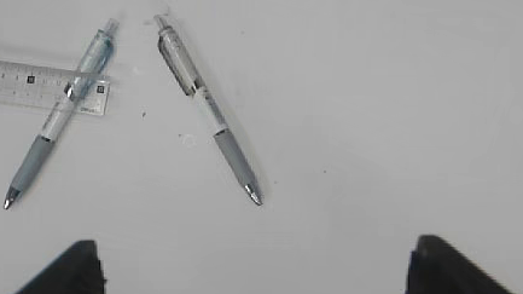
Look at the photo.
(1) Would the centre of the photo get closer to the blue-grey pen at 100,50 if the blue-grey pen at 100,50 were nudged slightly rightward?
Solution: yes
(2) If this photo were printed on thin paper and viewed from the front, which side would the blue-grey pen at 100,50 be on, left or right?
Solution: left
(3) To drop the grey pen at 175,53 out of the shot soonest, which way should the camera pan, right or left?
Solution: right
